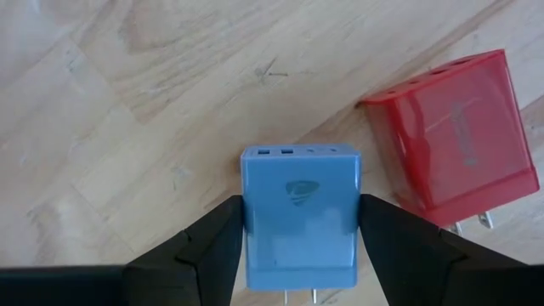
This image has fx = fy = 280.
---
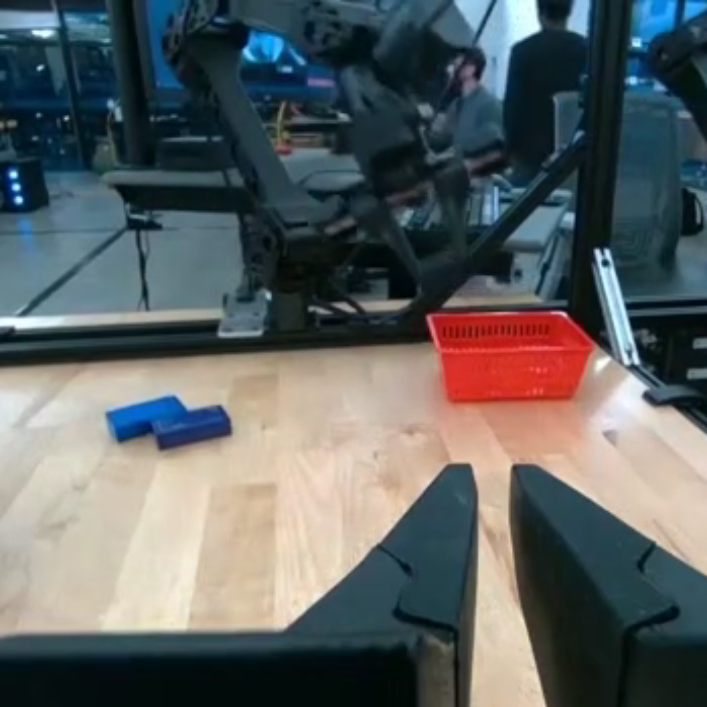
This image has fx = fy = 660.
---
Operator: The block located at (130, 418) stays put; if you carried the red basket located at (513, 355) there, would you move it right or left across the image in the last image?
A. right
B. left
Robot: B. left
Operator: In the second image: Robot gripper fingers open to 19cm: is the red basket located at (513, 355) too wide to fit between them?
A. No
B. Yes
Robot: A. No
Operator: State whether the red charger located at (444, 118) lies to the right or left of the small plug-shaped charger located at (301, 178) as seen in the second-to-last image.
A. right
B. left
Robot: A. right
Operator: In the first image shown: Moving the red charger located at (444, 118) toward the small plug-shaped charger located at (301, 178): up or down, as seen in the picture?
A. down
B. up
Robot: A. down
